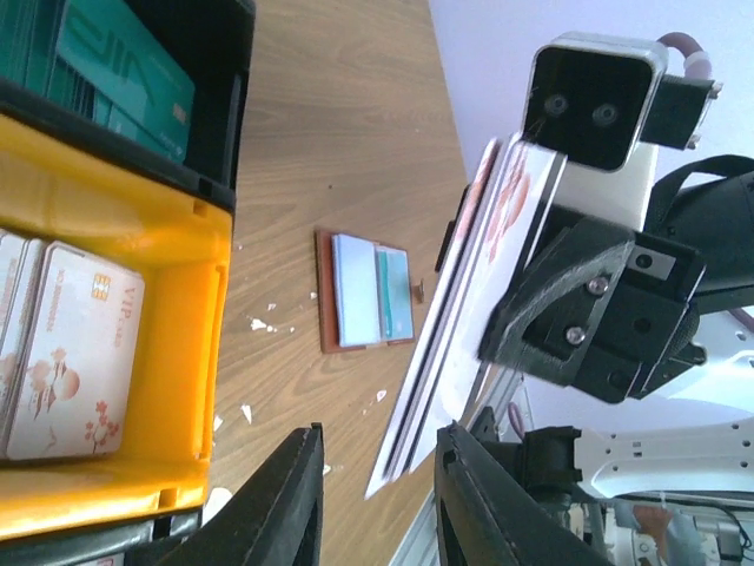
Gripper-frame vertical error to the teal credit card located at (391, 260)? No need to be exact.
down by 0.11 meters
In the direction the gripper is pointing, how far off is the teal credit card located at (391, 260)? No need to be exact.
approximately 0.37 meters
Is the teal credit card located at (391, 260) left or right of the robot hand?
right
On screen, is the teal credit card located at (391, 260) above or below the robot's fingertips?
above
